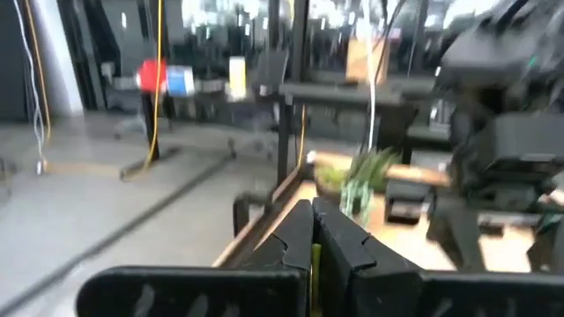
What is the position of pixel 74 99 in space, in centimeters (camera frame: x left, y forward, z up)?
(293.4, 394.0, 85.7)

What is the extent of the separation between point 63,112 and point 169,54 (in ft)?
5.811

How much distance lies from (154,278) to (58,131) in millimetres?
4494

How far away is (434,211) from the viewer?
239 millimetres

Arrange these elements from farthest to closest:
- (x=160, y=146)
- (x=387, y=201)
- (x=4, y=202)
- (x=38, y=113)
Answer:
(x=38, y=113) > (x=160, y=146) > (x=4, y=202) > (x=387, y=201)

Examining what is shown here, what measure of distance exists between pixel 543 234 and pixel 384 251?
24.8 centimetres

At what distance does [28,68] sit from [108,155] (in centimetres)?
160.1

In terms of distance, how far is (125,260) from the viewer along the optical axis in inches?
60.22

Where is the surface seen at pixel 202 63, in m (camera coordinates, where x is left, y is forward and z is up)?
(1.025, 3.535, 1.212)

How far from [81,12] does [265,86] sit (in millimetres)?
3228

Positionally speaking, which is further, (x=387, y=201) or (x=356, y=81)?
(x=356, y=81)

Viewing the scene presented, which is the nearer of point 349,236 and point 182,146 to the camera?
point 349,236

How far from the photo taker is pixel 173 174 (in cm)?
250.4

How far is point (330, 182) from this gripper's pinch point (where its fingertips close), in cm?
37.1

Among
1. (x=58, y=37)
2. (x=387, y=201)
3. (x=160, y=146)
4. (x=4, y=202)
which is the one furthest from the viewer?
(x=58, y=37)

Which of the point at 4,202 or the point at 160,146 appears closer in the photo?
the point at 4,202

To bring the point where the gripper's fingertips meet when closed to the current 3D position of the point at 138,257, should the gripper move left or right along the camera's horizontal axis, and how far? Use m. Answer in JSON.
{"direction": "left", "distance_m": 0.809}

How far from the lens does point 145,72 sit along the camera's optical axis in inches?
85.10

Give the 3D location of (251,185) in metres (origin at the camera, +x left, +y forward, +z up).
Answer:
(0.272, 2.352, -0.198)

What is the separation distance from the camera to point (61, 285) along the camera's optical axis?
1.362 meters

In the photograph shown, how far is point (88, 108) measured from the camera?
13.531 ft

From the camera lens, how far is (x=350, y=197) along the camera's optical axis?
1.478 ft

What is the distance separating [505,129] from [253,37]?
3.490 m

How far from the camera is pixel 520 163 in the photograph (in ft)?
0.658

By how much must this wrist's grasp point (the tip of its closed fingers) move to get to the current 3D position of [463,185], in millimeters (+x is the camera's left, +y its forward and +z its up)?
(-143, 133, -2)

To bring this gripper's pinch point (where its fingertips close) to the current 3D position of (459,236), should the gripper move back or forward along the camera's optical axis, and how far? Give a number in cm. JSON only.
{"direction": "forward", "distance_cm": 11.0}

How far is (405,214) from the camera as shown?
27.3 centimetres
